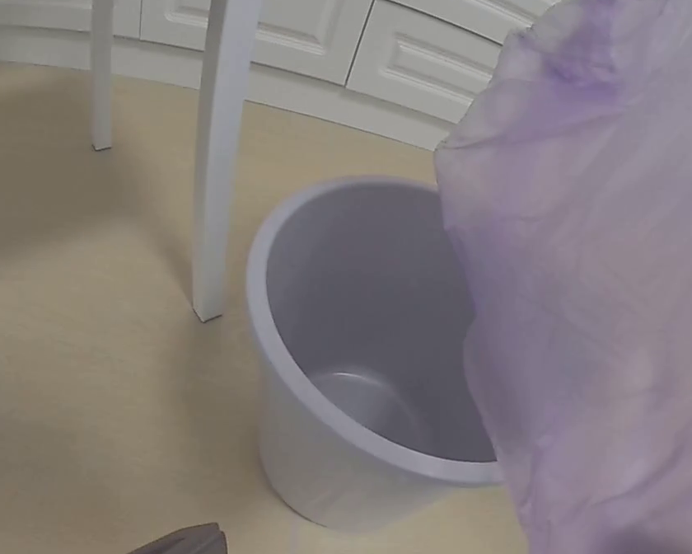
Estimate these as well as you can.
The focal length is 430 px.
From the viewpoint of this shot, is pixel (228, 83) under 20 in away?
yes
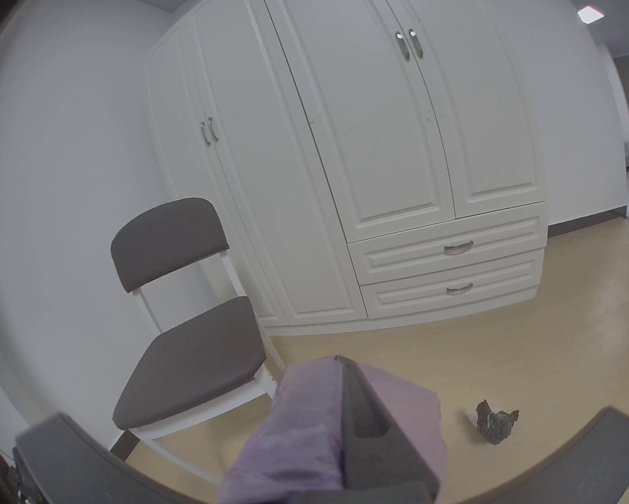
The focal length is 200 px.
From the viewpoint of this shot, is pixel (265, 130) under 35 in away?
yes
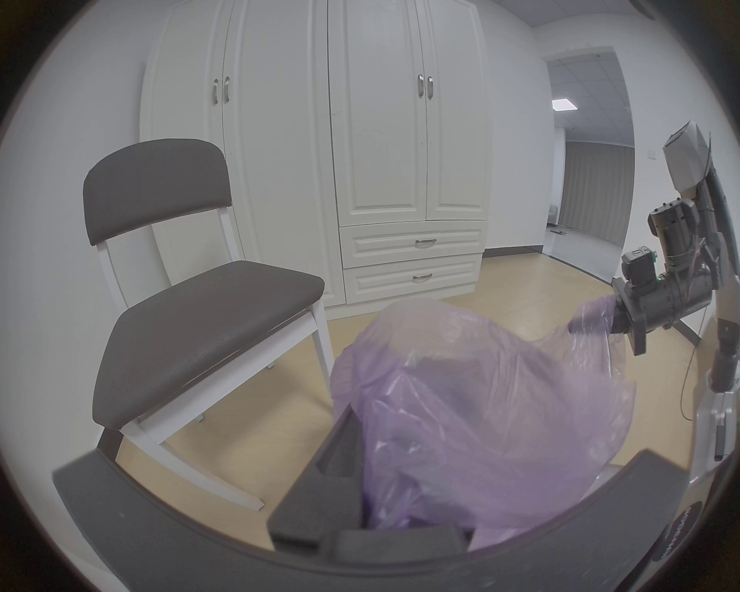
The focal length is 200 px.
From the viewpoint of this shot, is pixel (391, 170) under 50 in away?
yes
